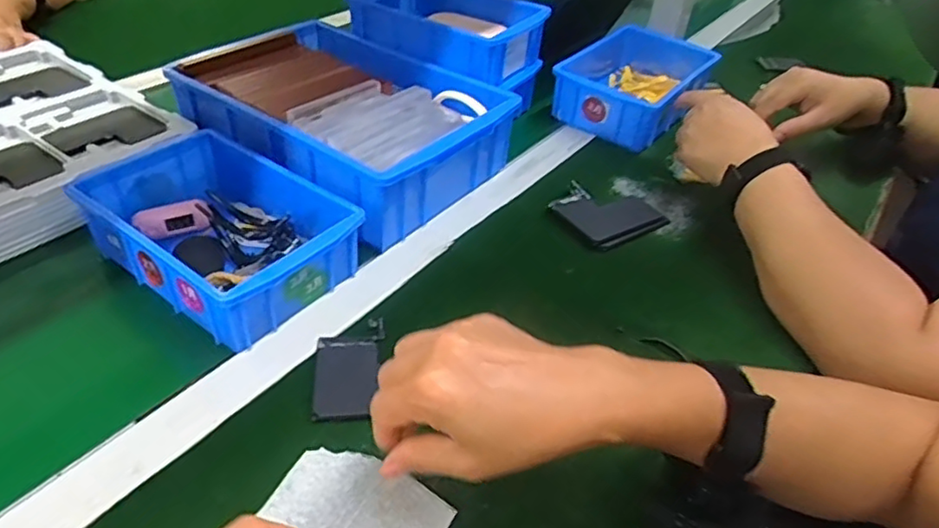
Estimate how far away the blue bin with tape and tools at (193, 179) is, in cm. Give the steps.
Edge pixels: (66, 189), (356, 269)
Real size ≈ 24.3 cm
Size in pixels = √((356 − 66)² + (269 − 189)²) = 301 px
Focal length ≈ 630 px
Distance = focal length × real size / size in pixels = 630 × 24.3 / 301 = 50.9 cm
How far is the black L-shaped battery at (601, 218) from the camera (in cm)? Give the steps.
Edge pixels: (548, 205), (669, 222)
Real size ≈ 12.5 cm
Size in pixels = √((669 − 548)² + (222 − 205)²) = 122 px
Distance = focal length × real size / size in pixels = 630 × 12.5 / 122 = 64.5 cm
